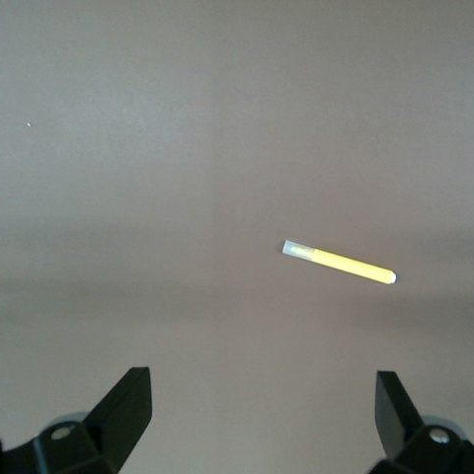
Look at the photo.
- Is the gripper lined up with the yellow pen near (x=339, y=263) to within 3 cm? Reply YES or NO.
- NO
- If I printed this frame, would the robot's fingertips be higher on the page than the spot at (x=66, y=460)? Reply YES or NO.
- YES
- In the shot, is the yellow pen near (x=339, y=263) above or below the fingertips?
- above
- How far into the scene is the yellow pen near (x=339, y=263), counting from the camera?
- 43.4 cm
